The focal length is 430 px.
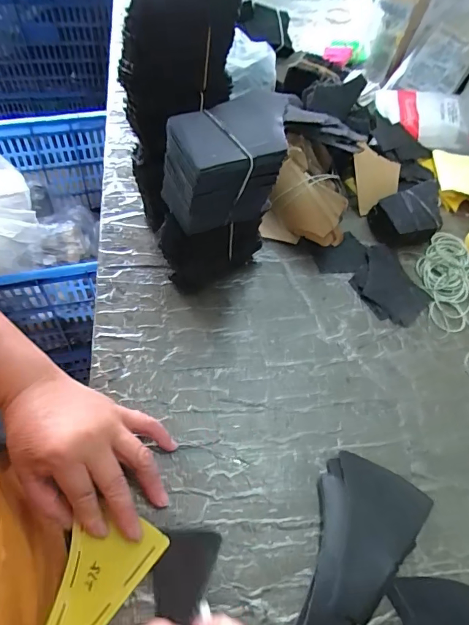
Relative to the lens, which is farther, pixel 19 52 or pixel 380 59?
pixel 19 52

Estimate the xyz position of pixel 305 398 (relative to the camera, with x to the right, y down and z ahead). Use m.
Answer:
(0.070, 0.086, 0.436)

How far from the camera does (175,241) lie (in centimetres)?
42.0

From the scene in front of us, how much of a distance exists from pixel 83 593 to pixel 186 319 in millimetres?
255

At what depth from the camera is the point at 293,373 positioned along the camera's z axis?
0.448 meters

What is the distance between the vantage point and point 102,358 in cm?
42.5

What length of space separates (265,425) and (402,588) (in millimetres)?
167

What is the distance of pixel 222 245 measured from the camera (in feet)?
1.447

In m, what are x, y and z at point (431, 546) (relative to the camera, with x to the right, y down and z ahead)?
(0.168, 0.200, 0.382)

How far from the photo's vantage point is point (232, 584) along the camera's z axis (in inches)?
13.63

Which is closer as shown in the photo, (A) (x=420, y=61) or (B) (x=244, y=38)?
(B) (x=244, y=38)

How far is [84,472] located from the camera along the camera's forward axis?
1.072 ft

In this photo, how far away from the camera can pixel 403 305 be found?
506mm

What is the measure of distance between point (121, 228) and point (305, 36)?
1.842 ft

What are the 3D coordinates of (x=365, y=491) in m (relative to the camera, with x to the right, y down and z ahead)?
(0.116, 0.159, 0.393)

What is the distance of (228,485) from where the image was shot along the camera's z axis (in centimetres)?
38.4

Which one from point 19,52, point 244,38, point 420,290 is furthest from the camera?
point 19,52

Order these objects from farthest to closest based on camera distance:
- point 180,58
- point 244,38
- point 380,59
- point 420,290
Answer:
point 380,59
point 244,38
point 420,290
point 180,58

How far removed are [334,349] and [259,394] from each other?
10.0 cm

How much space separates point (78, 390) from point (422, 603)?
332 millimetres

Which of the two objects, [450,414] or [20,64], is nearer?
[450,414]

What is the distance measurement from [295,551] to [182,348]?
0.683 ft

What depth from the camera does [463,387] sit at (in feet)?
1.533
